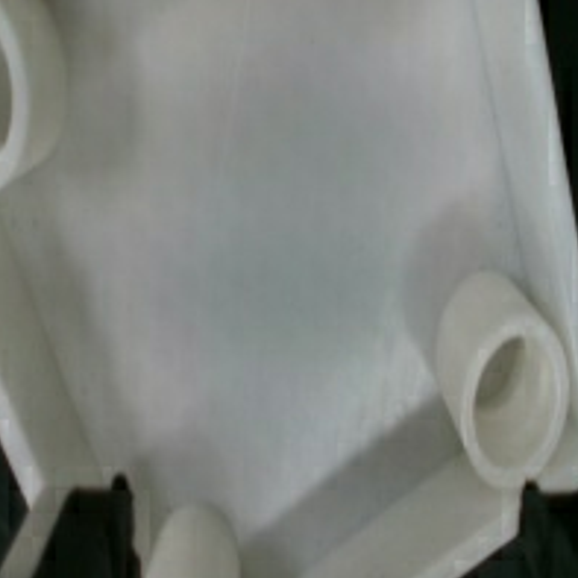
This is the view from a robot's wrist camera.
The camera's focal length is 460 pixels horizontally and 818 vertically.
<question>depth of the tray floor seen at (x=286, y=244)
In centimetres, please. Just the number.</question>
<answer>15.5</answer>
